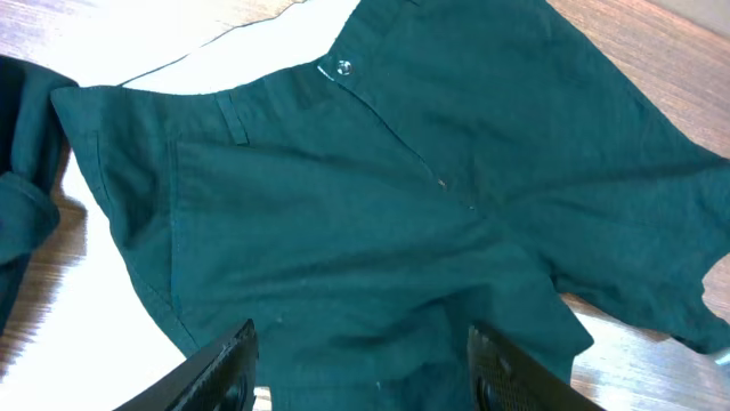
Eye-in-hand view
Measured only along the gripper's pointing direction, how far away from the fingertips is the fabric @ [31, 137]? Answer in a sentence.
Ignoring sideways offset, the fabric @ [31, 137] is ahead of the fingertips along the tool axis by 7.1 in.
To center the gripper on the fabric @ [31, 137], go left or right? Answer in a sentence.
In the photo, the fabric @ [31, 137] is found to the left of the gripper.
